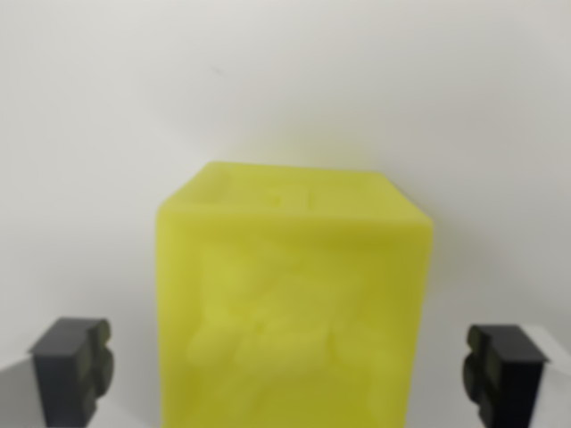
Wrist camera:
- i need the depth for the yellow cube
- 95 millimeters.
